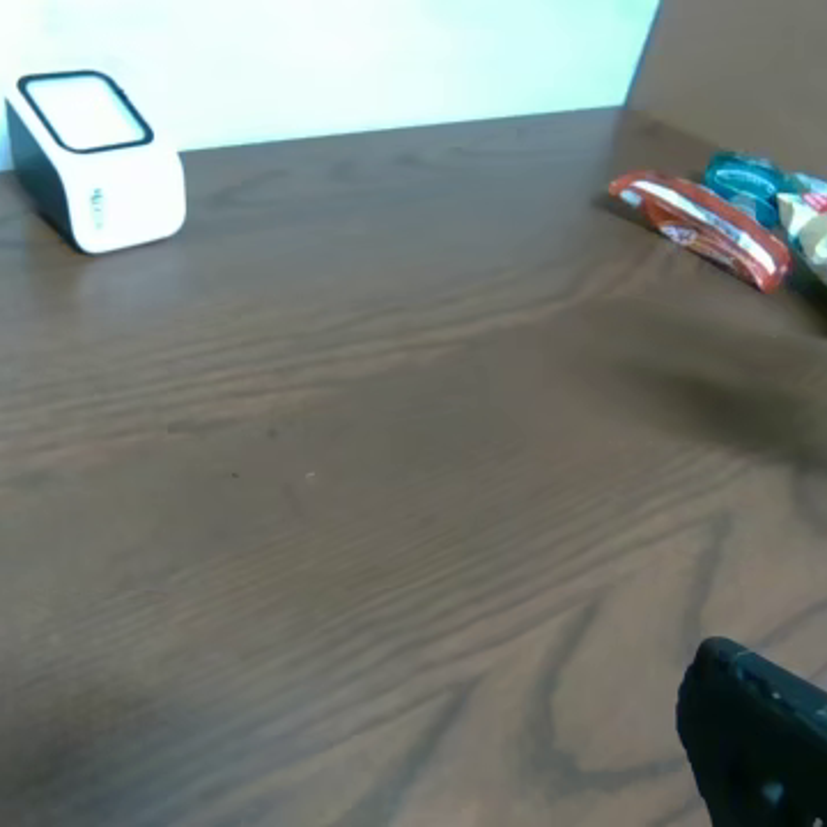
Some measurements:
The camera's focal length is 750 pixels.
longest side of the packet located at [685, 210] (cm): 15.6
